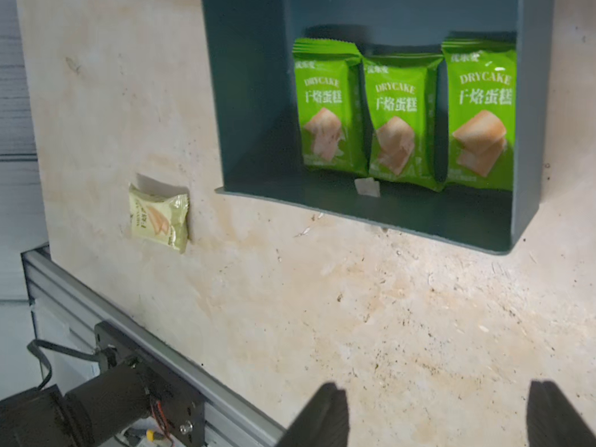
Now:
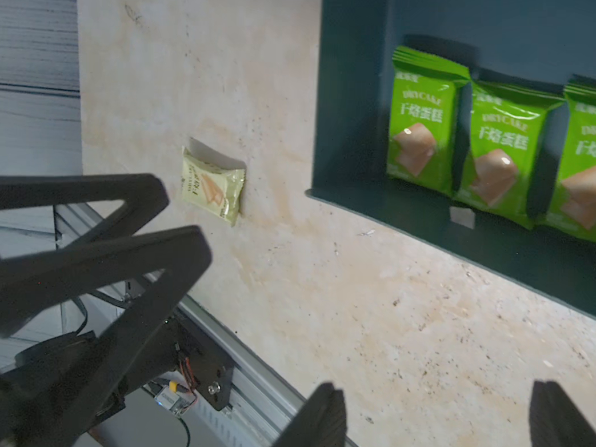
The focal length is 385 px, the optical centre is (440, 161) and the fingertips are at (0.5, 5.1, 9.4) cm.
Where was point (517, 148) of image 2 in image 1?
[410, 111]
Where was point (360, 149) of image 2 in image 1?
[279, 148]
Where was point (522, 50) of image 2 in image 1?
[405, 19]
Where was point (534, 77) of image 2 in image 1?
[419, 42]
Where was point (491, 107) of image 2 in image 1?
[381, 76]
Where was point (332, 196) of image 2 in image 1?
[245, 189]
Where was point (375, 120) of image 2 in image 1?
[289, 118]
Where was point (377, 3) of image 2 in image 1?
[269, 0]
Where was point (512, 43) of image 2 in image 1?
[394, 14]
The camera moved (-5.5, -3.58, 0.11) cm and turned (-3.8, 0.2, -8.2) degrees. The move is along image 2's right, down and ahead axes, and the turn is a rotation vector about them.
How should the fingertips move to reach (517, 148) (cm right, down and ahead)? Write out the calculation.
In image 1: (410, 111)
Lens distortion: small
Without the rotation = (410, 111) rotated by (3.8, -0.2, 8.2) degrees = (418, 81)
Shift in x = 418 - 517 = -99 px
Pixels from centre = 418 - 440 = -22 px
Depth = (focal length × move right - pixels from centre × move ahead) / shift = (385 × (-5.5) - (-22) × 0.11) / (-99) = (-2117.5 - (-2.42)) / (-99) = -2115.08 / (-99) = 21.4 cm
Right of the camera = (x - centre x) × depth / focal length = (517 - 440) × 21.4 / 385 = 4.3 cm
Down from the camera = (y - centre y) × depth / focal length = (148 - 161) × 21.4 / 385 = -0.7 cm
From the fingertips = (right, down, depth) - fingertips = (4.3, -0.7, 21.4) - (0.5, 5.1, 9.4) = (3.8, -5.8, 12.0) cm
Is that point where the fingertips would close? no
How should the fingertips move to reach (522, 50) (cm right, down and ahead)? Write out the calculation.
In image 1: (405, 19)
Lens distortion: small
Without the rotation = (405, 19) rotated by (3.8, -0.2, 8.2) degrees = (426, -15)
Shift in x = 426 - 522 = -96 px
Pixels from centre = 426 - 440 = -14 px
Depth = (focal length × move right - pixels from centre × move ahead) / shift = (385 × (-5.5) - (-14) × 0.11) / (-96) = (-2117.5 - (-1.54)) / (-96) = -2115.96 / (-96) = 22.0 cm
Right of the camera ≈ 4.7 cm
Down from the camera ≈ -5.9 cm
From the fingertips = (right, down, depth) - fingertips = (4.7, -5.9, 22.0) - (0.5, 5.1, 9.4) = (4.2, -11.0, 12.6) cm
Is that point where the fingertips would close? no
